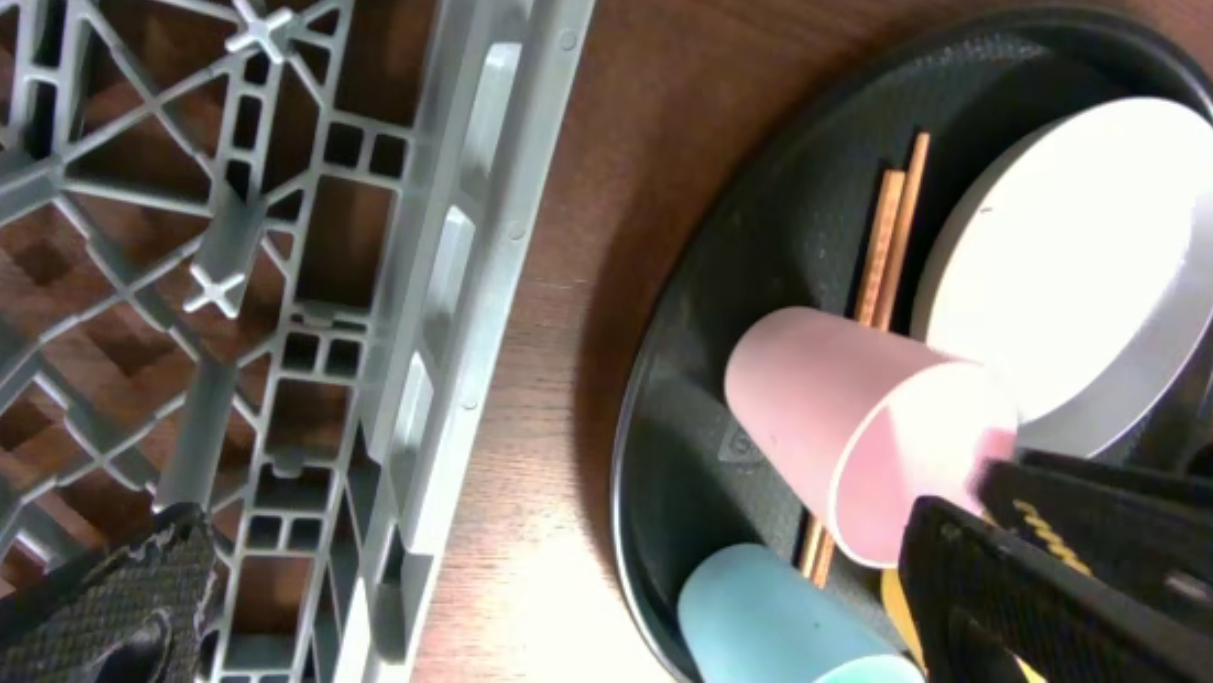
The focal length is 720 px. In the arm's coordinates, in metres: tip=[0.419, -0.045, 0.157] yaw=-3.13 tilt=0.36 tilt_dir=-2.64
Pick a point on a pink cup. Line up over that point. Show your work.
Pink cup: at (877, 419)
Where the gripper would land: (463, 358)
Gap right in the picture ≈ 0.144 m
Gap up in the picture ≈ -0.050 m
Picture right, in the arm's axes = (cos(yaw), sin(yaw)) = (cos(-3.13), sin(-3.13)) = (-1.000, -0.012)
Picture up, in the arm's axes = (-sin(yaw), cos(yaw)) = (0.012, -1.000)
Move = gap right × picture right + gap up × picture up = 0.144 × (-1.000, -0.012) + (-0.050) × (0.012, -1.000) = (-0.145, 0.048) m
Target = tip + move = (0.419, -0.045) + (-0.145, 0.048) = (0.274, 0.003) m
Distance to move = √((-0.145)² + 0.048²) = 0.153 m
Lined up already (within 0.02 m)? 0.153 ≥ 0.02, so no
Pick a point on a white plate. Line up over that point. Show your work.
White plate: at (1073, 283)
Where the gripper would land: (463, 358)
Gap right in the picture ≈ 0.323 m
Gap up in the picture ≈ -0.036 m (as if seen from straight overhead; perspective puts the point's pixel above the landing spot)
Picture right, in the arm's axes = (cos(yaw), sin(yaw)) = (cos(-3.13), sin(-3.13)) = (-1.000, -0.012)
Picture up, in the arm's axes = (-sin(yaw), cos(yaw)) = (0.012, -1.000)
Move = gap right × picture right + gap up × picture up = 0.323 × (-1.000, -0.012) + (-0.036) × (0.012, -1.000) = (-0.323, 0.032) m
Target = tip + move = (0.419, -0.045) + (-0.323, 0.032) = (0.096, -0.013) m
Distance to move = √((-0.323)² + 0.032²) = 0.325 m
Lined up already (within 0.02 m)? 0.325 ≥ 0.02, so no
